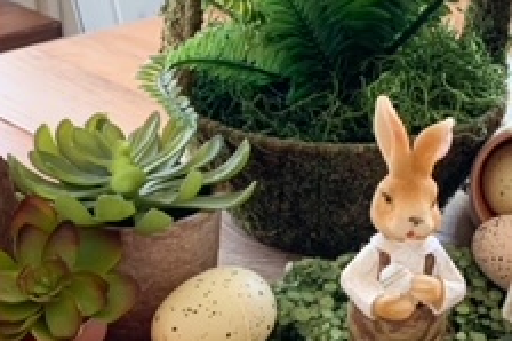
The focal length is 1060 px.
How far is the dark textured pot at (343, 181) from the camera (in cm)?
81.4
